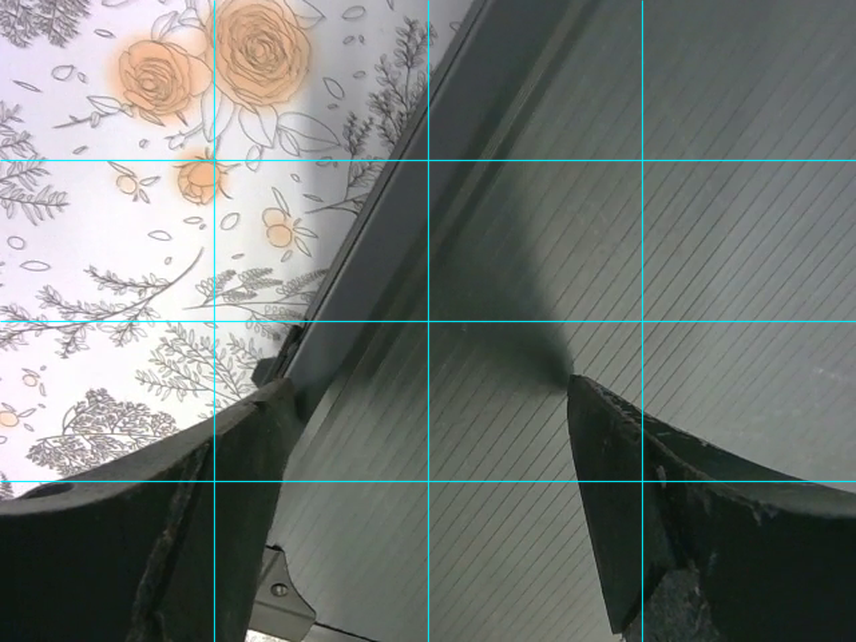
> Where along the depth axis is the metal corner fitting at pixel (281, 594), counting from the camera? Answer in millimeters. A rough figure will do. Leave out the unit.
171
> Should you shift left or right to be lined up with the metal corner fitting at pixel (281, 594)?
left
